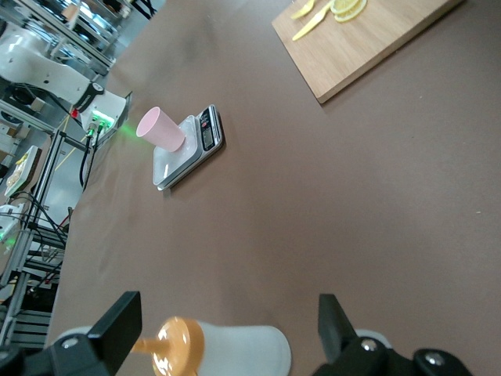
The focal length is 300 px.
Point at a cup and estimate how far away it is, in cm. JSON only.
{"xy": [157, 128], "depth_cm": 62.5}
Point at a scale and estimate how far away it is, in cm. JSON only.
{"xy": [202, 129], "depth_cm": 68.9}
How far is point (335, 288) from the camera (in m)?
0.362
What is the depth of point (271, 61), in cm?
67.1
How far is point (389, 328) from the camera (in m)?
0.309
